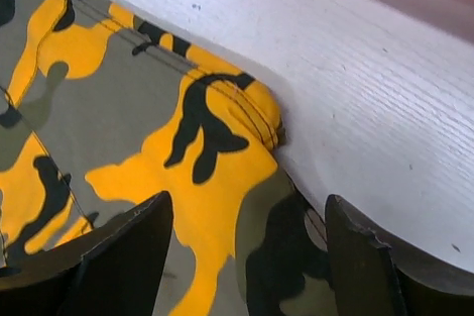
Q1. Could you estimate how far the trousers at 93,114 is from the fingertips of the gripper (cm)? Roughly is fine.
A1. 18

